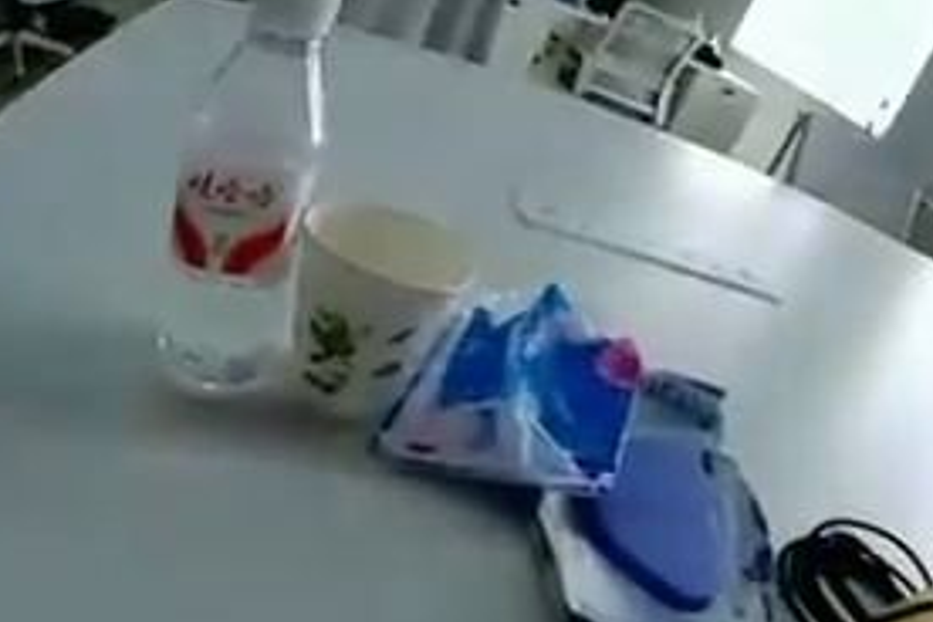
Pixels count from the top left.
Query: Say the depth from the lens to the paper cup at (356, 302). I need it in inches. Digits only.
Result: 10.3
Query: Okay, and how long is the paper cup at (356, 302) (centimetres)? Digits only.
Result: 9.0
